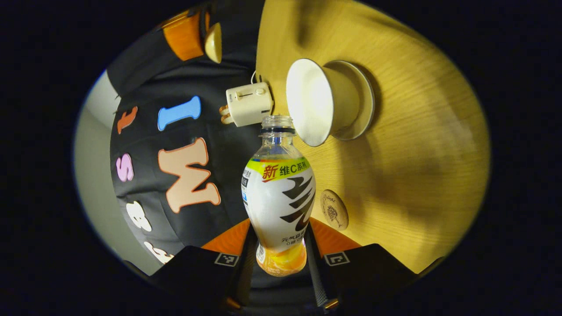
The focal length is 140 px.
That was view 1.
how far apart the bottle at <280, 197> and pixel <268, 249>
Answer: Roughly 6.8 centimetres.
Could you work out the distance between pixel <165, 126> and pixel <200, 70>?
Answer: Roughly 41.6 centimetres.
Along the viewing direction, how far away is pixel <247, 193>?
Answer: Roughly 9.3 centimetres.
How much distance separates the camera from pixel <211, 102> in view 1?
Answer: Roughly 62.8 centimetres.
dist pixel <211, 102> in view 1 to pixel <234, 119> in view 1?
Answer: Roughly 31.5 centimetres.
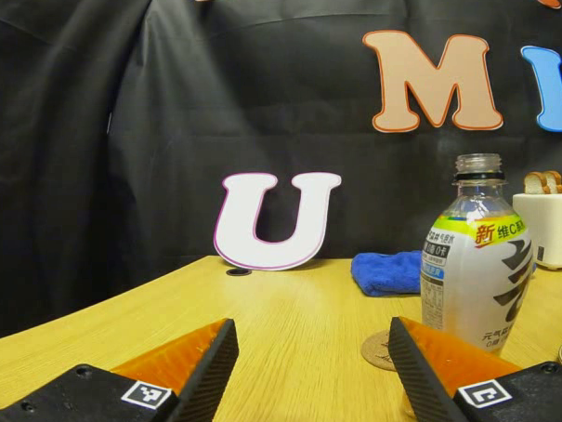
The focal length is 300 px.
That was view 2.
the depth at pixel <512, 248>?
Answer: Roughly 11.1 centimetres.
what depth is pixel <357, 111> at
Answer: Roughly 67.1 centimetres.
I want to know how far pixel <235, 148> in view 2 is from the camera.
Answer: Roughly 74.4 centimetres.
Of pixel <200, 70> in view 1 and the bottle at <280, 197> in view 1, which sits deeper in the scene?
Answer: Pixel <200, 70> in view 1.
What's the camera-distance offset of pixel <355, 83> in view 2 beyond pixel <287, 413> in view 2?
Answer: Roughly 48.7 centimetres.
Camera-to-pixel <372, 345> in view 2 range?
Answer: Roughly 26.6 centimetres.
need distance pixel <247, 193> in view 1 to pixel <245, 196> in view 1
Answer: Roughly 0.4 centimetres.
